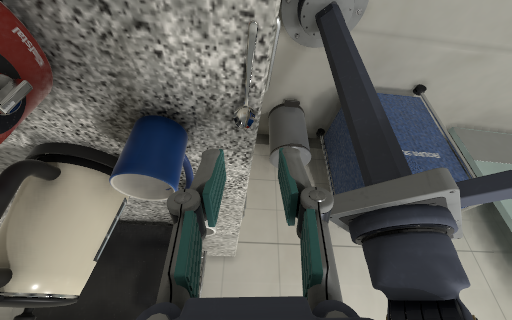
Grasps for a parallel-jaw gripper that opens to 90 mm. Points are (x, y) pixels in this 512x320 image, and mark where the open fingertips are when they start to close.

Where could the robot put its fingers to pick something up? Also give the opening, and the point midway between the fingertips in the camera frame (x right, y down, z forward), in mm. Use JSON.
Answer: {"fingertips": [[235, 92], [258, 93]], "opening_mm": 28, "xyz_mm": [-11, -81, 267]}

